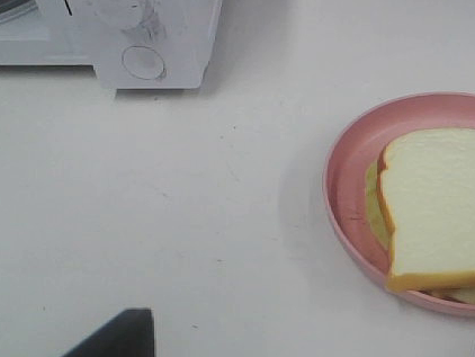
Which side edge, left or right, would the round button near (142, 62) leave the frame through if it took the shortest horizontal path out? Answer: Left
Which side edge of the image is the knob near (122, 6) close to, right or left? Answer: Left
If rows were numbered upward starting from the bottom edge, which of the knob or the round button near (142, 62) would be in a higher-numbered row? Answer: The knob
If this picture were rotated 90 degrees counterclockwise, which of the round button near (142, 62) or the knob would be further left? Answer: The knob
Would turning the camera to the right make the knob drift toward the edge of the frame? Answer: Yes
